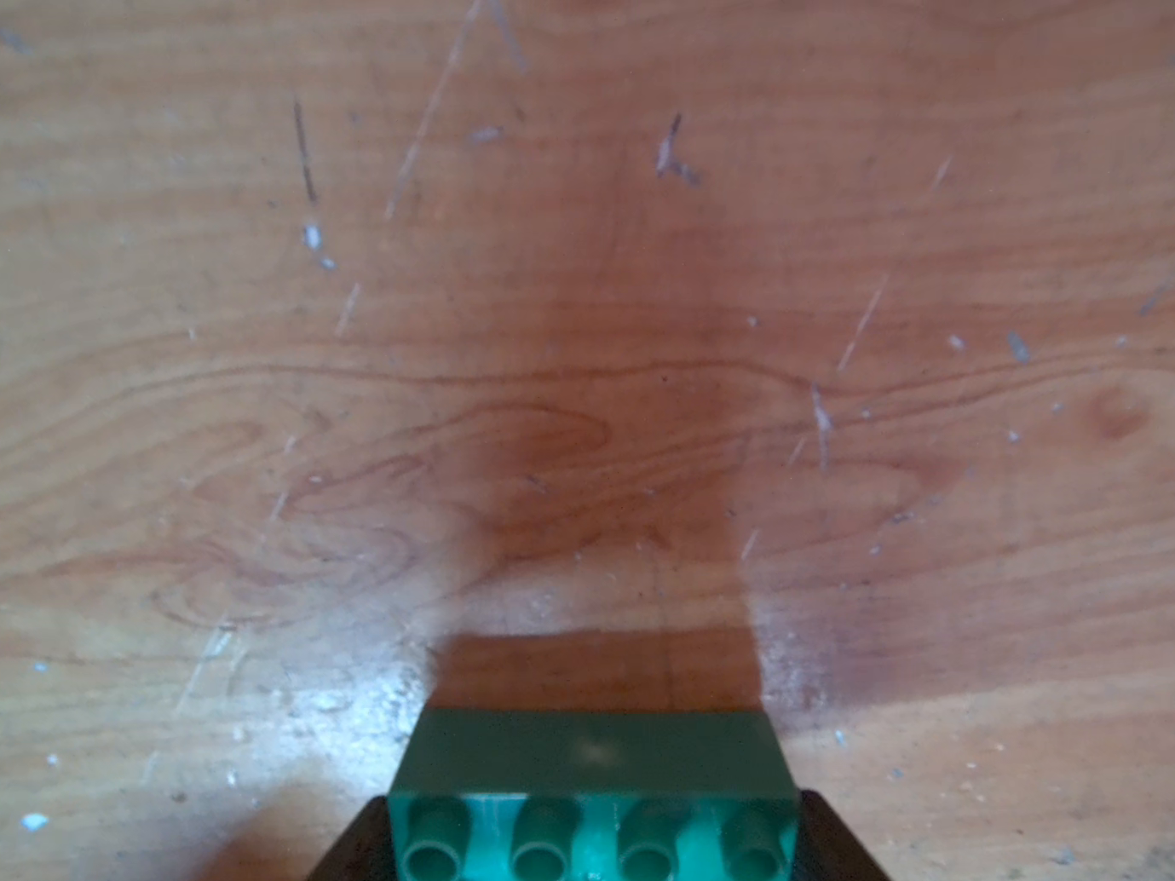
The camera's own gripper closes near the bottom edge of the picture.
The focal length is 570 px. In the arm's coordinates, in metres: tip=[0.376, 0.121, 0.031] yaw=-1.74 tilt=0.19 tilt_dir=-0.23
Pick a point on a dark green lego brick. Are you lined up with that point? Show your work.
Dark green lego brick: pixel (583, 832)
Going straight down, the gripper lands at: (602, 827)
Gap right in the image ≈ -0.003 m
Gap up in the image ≈ 0.007 m
Image right, in the arm's axes = (cos(yaw), sin(yaw)) = (cos(-1.74), sin(-1.74)) = (-0.168, -0.986)
Image up, in the arm's axes = (-sin(yaw), cos(yaw)) = (0.986, -0.168)
Move = gap right × image right + gap up × image up = -0.003 × (-0.168, -0.986) + 0.007 × (0.986, -0.168) = (0.007, 0.002) m
New position = tip + move = (0.376, 0.121) + (0.007, 0.002) = (0.383, 0.123) m
Distance to move = √(0.007² + 0.002²) = 0.007 m
Lined up (within 0.02 m)? 0.007 < 0.02, so yes
